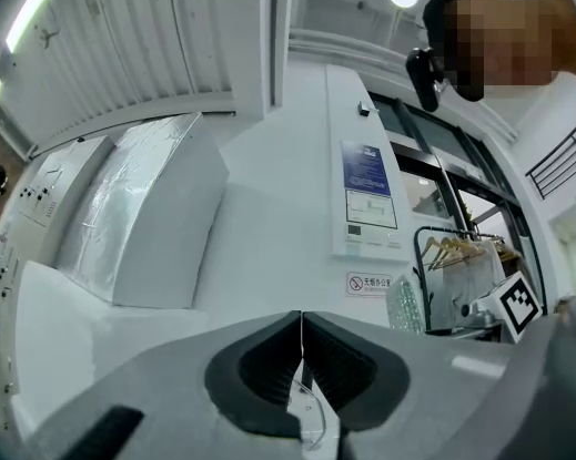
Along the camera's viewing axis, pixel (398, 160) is 61 inches out.
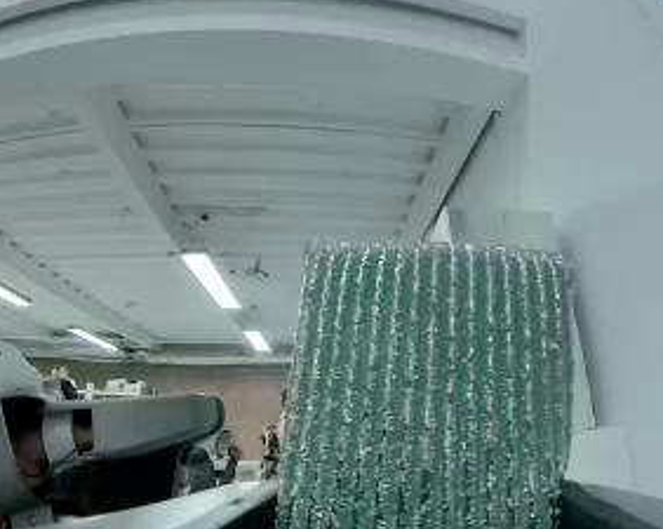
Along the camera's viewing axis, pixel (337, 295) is 5 inches out.
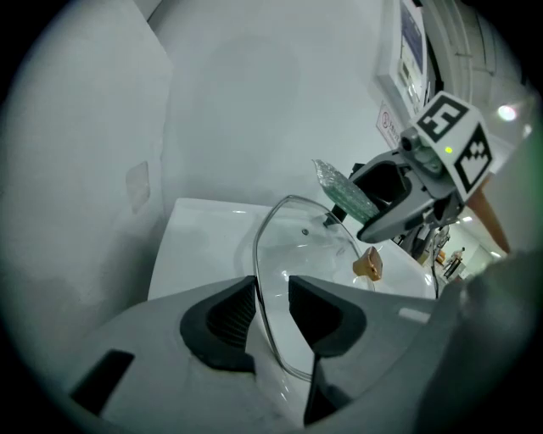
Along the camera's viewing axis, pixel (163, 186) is 8 inches out.
